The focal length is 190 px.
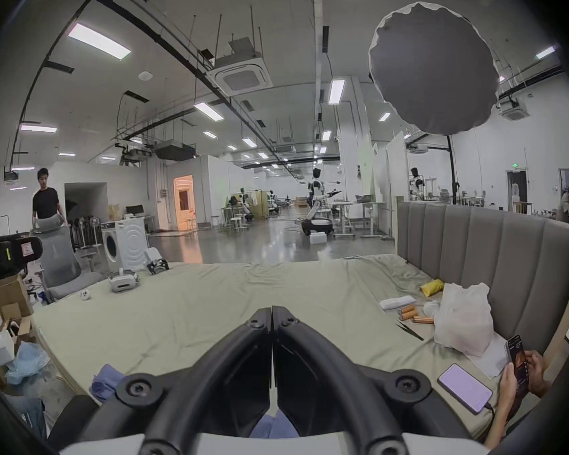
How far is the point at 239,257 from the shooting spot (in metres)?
3.135

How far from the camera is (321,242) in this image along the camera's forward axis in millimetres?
3698

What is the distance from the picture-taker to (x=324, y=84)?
5372 millimetres

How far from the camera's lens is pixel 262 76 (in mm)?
2829

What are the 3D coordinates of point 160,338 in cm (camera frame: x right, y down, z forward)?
(-40.9, 37.7, 47.6)

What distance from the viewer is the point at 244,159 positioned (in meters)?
7.836

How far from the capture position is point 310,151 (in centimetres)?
761.9

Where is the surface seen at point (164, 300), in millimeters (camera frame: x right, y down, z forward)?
(-564, 350, 740)

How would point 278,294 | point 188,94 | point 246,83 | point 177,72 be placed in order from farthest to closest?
point 188,94 > point 177,72 > point 246,83 > point 278,294

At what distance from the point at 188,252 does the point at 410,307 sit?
13.236ft

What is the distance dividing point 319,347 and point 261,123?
923.5 cm

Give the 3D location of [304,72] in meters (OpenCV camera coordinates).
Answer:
(0.725, -5.030, 4.871)

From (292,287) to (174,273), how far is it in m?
0.798

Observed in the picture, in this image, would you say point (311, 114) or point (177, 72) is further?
point (311, 114)

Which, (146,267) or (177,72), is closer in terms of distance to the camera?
(146,267)

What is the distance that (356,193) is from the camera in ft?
18.665

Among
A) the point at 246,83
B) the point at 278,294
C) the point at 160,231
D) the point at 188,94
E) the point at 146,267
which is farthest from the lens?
the point at 160,231

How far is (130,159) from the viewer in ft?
19.207

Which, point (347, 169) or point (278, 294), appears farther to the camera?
point (347, 169)

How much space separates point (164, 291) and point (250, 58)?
3477 millimetres

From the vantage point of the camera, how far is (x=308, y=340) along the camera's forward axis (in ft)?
0.235

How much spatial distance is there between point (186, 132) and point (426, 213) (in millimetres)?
8533

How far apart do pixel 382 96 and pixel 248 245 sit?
3.664 meters
